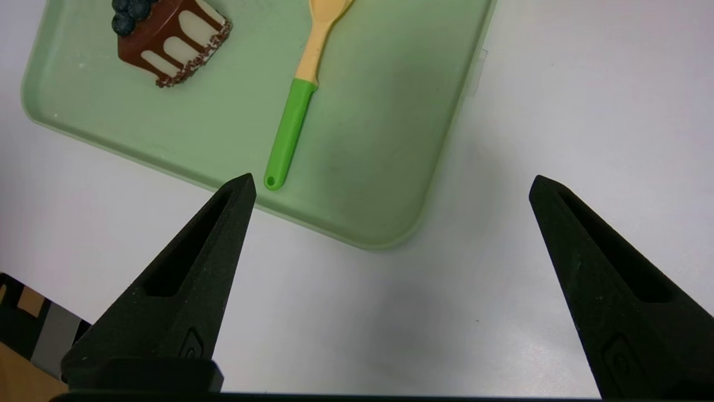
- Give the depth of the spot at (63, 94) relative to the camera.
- 326 millimetres.
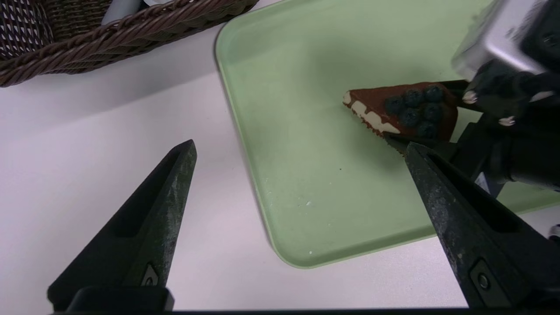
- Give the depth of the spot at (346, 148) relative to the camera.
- 292 millimetres.
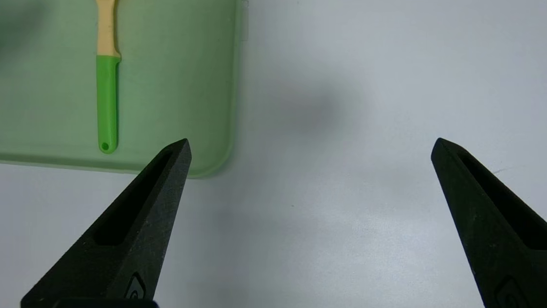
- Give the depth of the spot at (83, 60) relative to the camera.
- 268 millimetres.
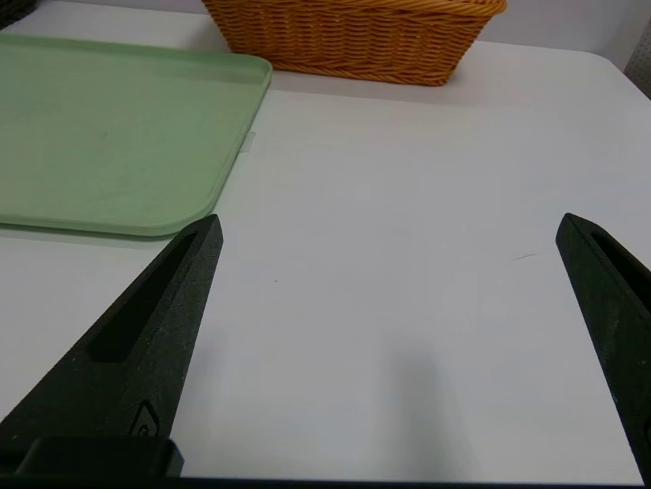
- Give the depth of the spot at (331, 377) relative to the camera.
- 202 millimetres.
